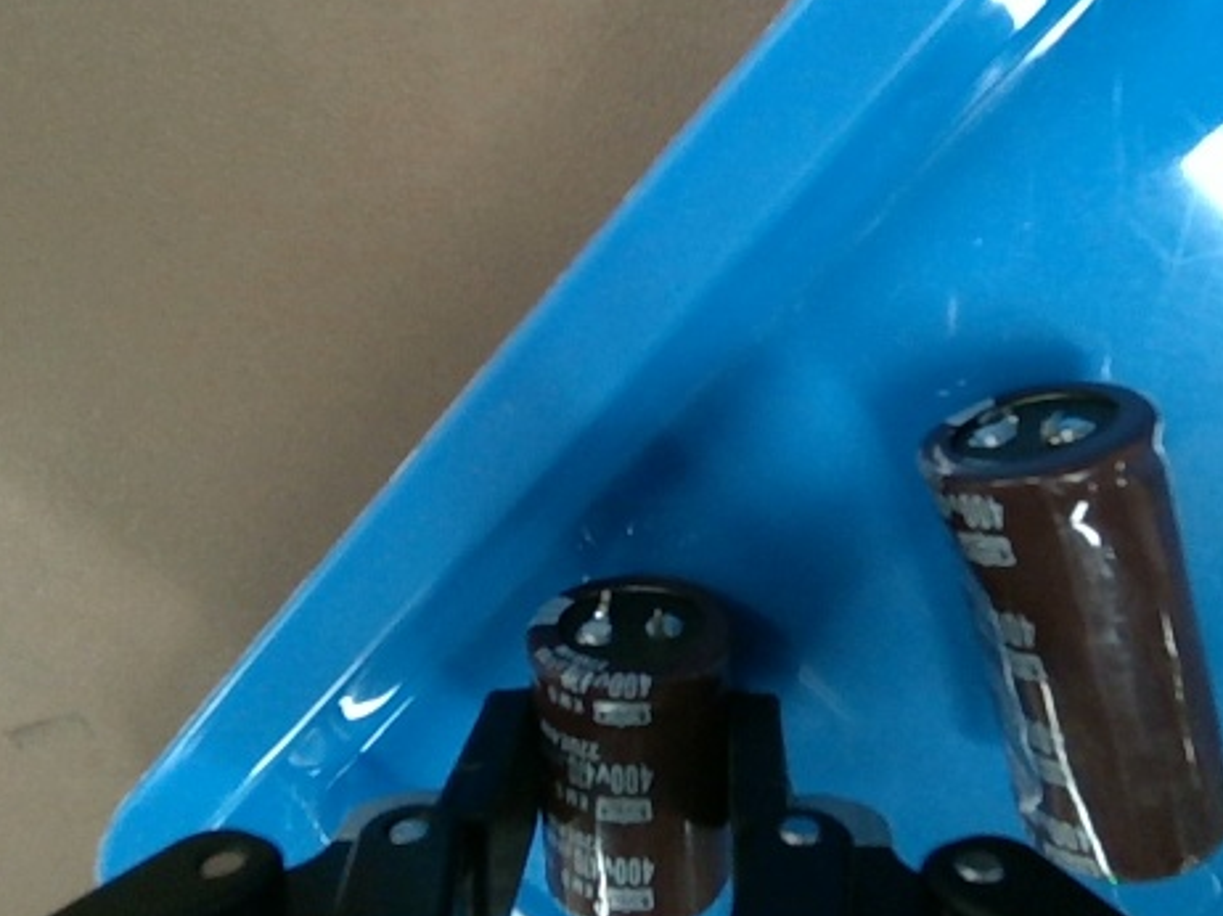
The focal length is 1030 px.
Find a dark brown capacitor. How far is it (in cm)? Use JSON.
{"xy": [1046, 480], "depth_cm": 12.1}
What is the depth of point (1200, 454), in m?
0.142
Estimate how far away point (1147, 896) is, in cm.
16.8
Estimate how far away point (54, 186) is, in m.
0.158
